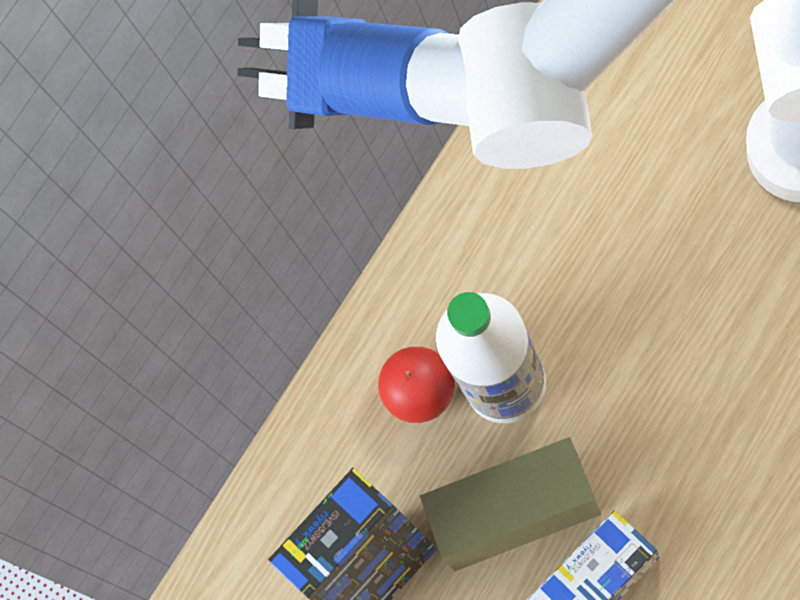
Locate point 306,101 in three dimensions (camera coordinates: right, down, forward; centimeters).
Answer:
(-6.0, -12.7, 121.1)

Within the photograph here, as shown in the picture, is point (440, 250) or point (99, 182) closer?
point (440, 250)

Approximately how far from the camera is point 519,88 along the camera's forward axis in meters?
1.076

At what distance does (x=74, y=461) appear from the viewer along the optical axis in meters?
2.057

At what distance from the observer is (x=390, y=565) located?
1.437 metres

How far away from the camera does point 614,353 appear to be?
153.2 centimetres

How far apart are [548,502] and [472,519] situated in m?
0.059

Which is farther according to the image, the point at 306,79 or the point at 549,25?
the point at 306,79

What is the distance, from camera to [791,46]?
1.314 metres

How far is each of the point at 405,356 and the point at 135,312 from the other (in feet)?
1.878

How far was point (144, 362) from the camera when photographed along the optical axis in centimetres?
208.6

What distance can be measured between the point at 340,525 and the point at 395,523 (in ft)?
0.169

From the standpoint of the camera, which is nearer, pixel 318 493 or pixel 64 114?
pixel 318 493

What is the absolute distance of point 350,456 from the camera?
1.548 meters

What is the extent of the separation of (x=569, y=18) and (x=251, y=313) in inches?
49.43

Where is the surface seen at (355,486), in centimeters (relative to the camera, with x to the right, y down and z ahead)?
(-3.1, 13.2, 134.4)

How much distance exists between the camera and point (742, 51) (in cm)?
158.8
